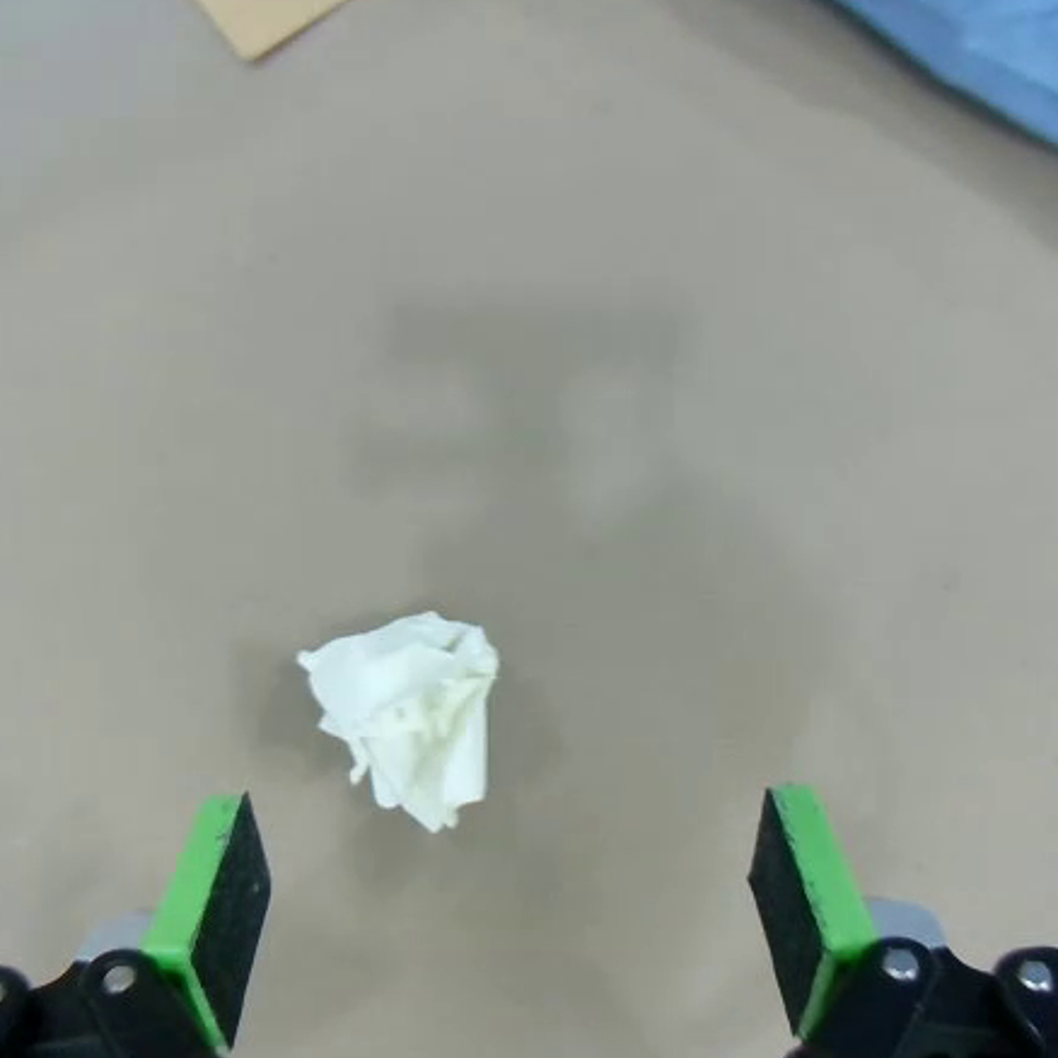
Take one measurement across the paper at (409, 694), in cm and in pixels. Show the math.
Actual size ≈ 5.8 cm
Edges: (386, 624), (453, 824)
Size in pixels = sqrt((453 - 386)^2 + (824 - 624)^2) = 211 px
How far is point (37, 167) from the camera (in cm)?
22.7
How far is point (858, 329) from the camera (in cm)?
22.8
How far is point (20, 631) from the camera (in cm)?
24.0
